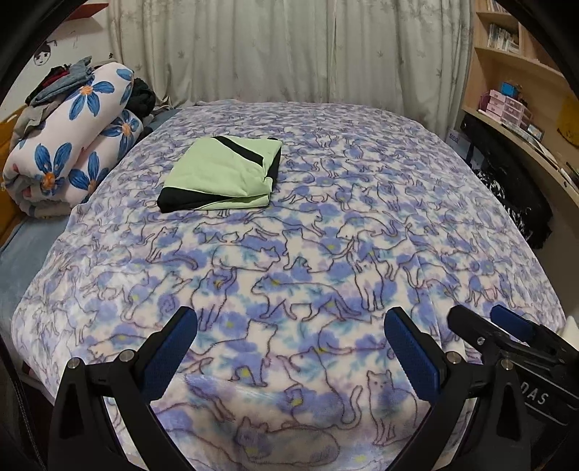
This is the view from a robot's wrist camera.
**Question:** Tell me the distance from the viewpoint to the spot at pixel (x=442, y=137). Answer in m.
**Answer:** 1.089 m

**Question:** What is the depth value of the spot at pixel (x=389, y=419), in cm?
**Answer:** 17.8 cm

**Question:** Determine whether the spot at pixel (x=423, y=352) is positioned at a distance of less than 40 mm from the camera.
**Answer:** no

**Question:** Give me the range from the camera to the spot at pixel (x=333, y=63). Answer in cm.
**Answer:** 101.2 cm

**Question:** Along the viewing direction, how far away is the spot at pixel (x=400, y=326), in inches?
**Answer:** 3.6 in

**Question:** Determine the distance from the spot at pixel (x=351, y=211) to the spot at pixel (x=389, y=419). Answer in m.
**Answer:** 0.398 m

